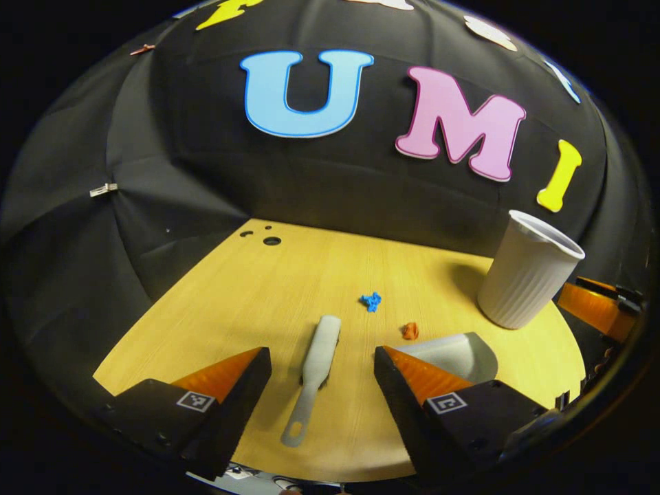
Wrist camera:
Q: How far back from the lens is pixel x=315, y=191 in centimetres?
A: Around 61.4 centimetres
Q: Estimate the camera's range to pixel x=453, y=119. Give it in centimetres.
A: Around 41.3 centimetres
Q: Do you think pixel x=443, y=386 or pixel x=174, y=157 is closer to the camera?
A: Pixel x=443, y=386
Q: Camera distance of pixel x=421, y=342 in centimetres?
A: Around 34.2 centimetres
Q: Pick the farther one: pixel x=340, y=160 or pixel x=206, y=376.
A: Pixel x=340, y=160
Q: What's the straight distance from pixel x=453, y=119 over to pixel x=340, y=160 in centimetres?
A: Around 34.2 centimetres
